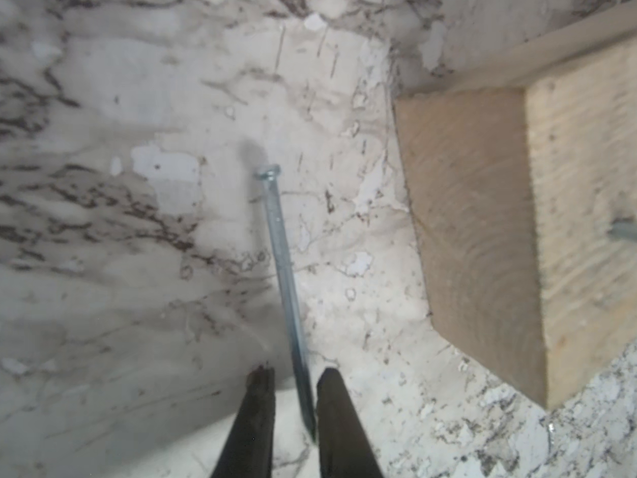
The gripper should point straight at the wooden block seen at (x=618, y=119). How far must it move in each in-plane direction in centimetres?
7.3 centimetres to the right, then 6.7 centimetres up
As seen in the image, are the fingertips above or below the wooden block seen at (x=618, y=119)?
below
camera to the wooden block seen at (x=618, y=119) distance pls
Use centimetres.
7.6 centimetres
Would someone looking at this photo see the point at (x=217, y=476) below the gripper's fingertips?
yes
